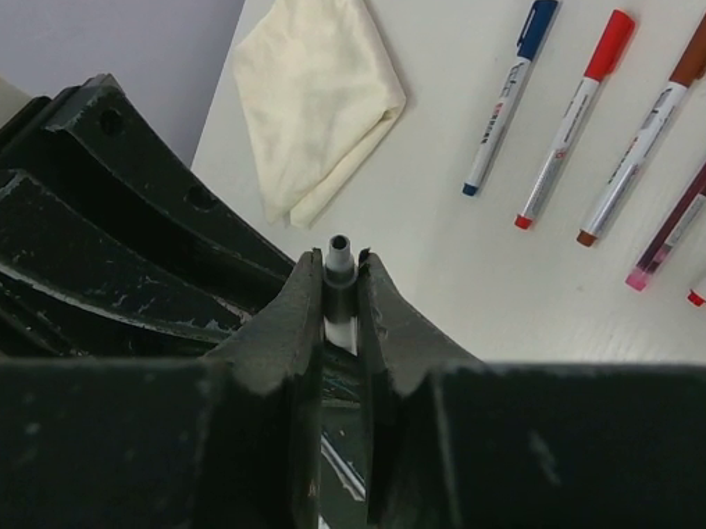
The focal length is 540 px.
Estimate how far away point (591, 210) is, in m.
0.315
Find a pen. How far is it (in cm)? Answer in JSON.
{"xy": [541, 11], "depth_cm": 35.4}
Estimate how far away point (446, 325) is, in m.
0.381
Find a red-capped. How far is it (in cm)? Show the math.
Position in the image: (619, 29)
Endpoints: (594, 79), (626, 16)
Size in the image = √((626 - 594)² + (79 - 16)²) = 71 px
True size ≈ 3.9 cm
Depth = focal length × true size / size in the image = 540 × 3.9 / 71 = 29.7 cm
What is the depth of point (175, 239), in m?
0.157
